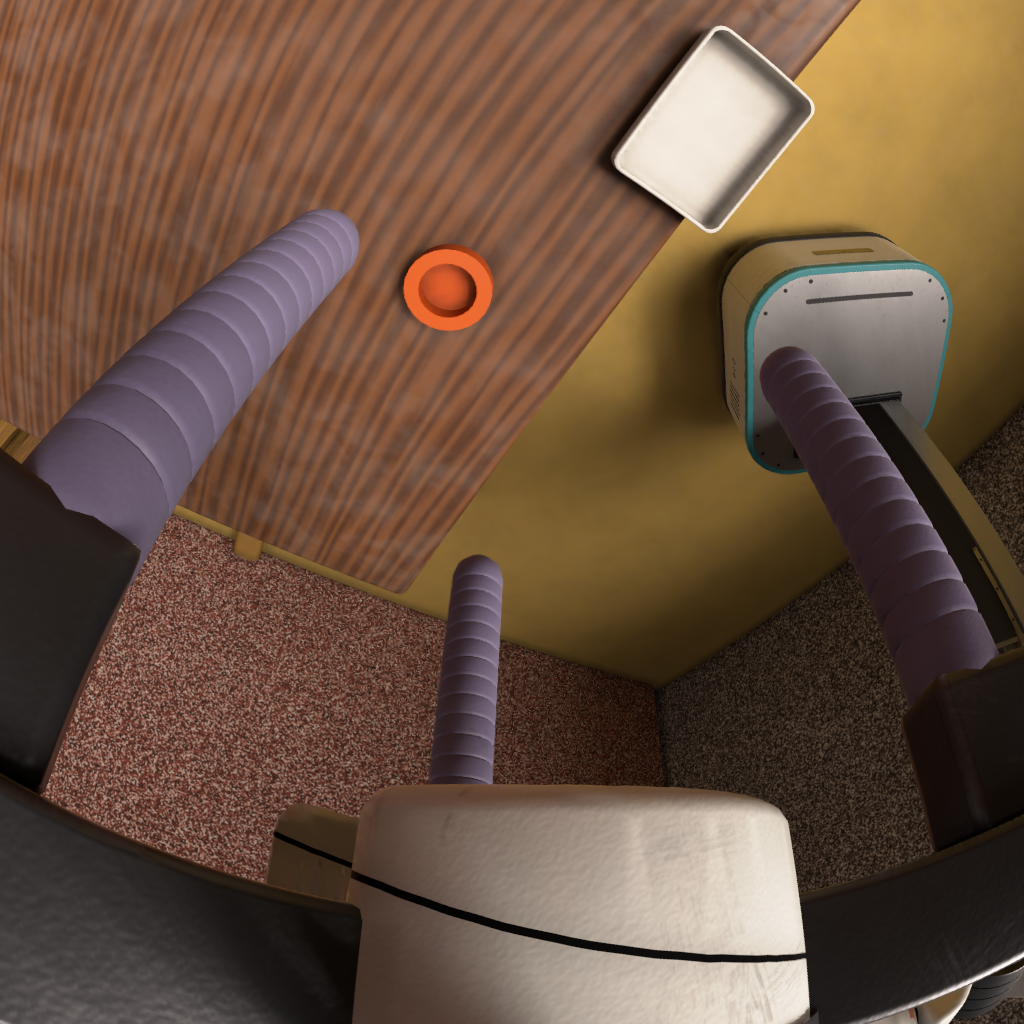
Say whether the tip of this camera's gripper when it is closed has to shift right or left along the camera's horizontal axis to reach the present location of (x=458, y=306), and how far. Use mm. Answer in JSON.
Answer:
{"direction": "left", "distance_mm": 48}

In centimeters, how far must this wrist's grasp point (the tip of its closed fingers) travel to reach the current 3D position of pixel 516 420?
33.2

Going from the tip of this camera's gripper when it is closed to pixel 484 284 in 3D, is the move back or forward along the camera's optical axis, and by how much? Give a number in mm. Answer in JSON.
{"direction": "forward", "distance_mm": 225}

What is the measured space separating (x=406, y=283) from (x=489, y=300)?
0.06 m

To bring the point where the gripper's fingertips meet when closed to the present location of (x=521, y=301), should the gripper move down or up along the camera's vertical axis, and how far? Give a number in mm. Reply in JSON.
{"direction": "up", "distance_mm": 133}

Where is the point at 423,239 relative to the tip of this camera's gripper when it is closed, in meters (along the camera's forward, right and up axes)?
(0.214, -0.071, 0.171)

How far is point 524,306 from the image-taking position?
15.34 inches

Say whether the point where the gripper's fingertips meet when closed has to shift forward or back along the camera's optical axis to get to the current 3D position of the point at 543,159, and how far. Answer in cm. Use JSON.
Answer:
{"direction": "forward", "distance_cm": 17.0}

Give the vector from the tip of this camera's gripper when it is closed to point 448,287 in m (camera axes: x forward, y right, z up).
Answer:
(0.242, -0.055, 0.142)

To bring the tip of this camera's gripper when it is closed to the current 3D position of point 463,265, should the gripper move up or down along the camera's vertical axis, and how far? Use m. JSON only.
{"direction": "up", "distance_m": 0.148}

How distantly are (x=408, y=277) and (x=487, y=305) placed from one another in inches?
2.46

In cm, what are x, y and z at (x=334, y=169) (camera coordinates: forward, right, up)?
(31.1, -12.6, 24.4)

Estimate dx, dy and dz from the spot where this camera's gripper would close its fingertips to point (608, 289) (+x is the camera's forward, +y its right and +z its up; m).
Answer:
(0.239, 0.067, 0.140)

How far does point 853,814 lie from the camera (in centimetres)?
125.5

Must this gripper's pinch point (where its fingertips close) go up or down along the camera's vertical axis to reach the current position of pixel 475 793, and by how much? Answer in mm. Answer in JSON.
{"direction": "down", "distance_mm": 52}

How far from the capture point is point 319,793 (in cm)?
134.6

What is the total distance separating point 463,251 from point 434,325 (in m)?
0.06

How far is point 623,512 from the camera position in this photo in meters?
1.57

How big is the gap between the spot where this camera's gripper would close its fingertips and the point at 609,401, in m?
1.21

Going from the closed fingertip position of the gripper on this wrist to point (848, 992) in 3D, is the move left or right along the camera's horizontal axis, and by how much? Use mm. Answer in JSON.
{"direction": "right", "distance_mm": 28}
